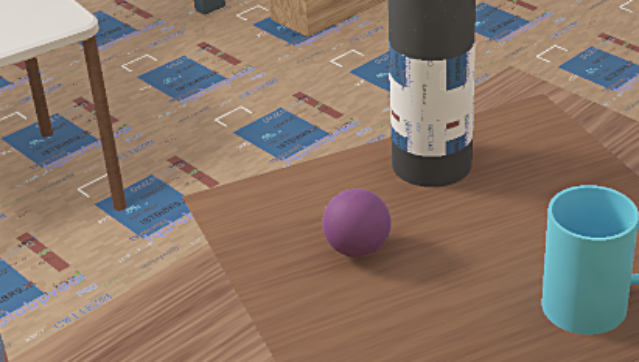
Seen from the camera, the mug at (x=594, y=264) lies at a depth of 97.8 cm.
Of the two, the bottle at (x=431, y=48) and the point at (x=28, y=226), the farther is the point at (x=28, y=226).
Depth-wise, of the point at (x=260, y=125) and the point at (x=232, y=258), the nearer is the point at (x=232, y=258).
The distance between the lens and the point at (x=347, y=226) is 109.3 cm.
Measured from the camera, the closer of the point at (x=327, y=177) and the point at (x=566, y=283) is the point at (x=566, y=283).
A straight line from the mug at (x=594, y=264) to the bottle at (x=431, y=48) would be 28.0 cm long.
